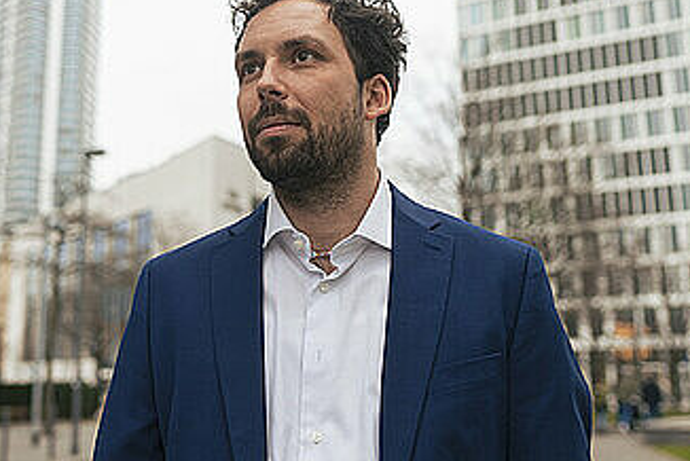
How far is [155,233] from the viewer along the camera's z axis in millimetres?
36176

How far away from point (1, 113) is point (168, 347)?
3181 centimetres

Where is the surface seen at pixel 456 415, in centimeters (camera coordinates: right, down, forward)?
(19, 32, 139)

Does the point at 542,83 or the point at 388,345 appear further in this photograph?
the point at 542,83

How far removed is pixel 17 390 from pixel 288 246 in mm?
32093

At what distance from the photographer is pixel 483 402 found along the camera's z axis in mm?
1412

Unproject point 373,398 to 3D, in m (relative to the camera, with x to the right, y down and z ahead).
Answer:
(0.05, 0.31, 1.46)

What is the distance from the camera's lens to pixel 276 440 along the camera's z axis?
1.47m

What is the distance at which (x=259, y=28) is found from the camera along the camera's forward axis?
61.6 inches

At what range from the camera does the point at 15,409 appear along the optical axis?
28.3 metres

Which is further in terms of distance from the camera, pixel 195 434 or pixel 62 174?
pixel 62 174

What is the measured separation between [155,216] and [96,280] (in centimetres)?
677

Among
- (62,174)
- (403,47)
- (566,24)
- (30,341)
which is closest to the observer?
(403,47)

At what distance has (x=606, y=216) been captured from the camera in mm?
23154

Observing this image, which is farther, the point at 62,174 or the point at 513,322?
the point at 62,174

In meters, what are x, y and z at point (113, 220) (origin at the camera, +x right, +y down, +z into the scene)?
(-9.62, -0.39, 31.06)

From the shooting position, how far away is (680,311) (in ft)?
148

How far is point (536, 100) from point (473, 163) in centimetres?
1088

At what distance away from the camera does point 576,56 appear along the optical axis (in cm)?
6616

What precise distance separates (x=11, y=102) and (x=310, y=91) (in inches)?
1450

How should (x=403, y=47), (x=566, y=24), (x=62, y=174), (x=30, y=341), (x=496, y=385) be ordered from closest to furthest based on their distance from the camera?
(x=496, y=385) → (x=403, y=47) → (x=62, y=174) → (x=30, y=341) → (x=566, y=24)

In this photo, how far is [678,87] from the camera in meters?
63.9

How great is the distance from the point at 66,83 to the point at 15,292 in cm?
4100
